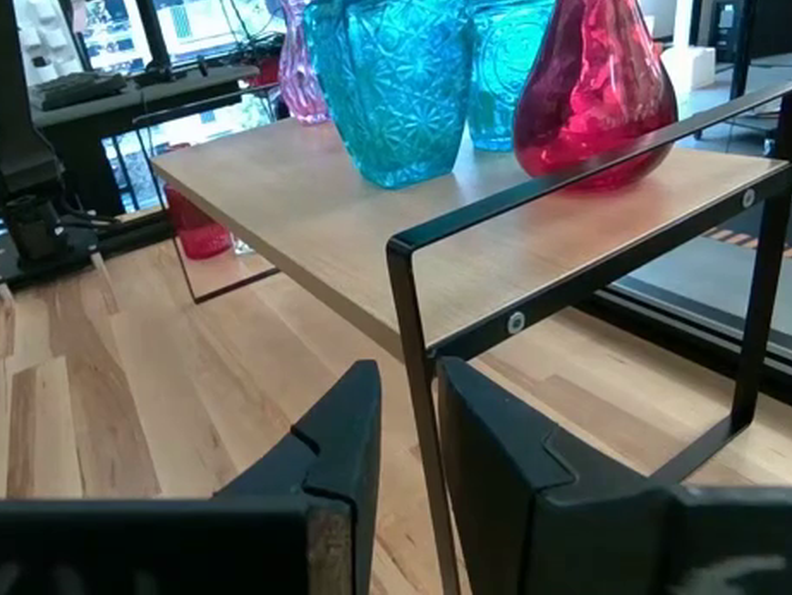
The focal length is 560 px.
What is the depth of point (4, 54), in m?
0.534
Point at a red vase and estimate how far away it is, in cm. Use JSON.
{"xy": [598, 98], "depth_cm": 22.7}
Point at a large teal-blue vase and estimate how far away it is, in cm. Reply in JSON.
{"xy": [389, 21], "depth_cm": 25.5}
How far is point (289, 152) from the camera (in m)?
0.415
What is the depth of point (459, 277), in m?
0.198
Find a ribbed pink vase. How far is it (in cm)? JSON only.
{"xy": [301, 90], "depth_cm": 47.4}
